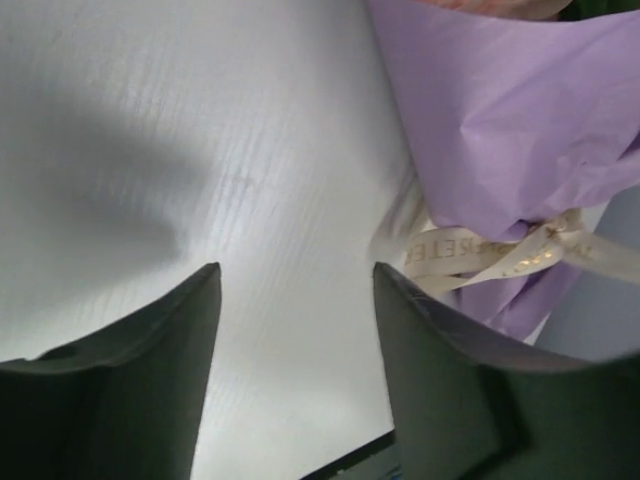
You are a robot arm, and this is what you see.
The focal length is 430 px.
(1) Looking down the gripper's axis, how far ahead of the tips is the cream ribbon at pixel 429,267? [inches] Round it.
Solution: 2in or so.
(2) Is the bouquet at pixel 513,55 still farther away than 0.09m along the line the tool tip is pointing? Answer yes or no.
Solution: No.
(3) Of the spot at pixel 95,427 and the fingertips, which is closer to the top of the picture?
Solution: The fingertips are nearer the top of the picture than the spot at pixel 95,427.
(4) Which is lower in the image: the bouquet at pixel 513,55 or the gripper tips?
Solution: The gripper tips are lower in the image.
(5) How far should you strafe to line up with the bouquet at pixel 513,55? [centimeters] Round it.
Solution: From here, 6cm to the right.
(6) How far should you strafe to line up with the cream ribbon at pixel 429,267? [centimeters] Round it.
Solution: For the cream ribbon at pixel 429,267: 7cm to the right.
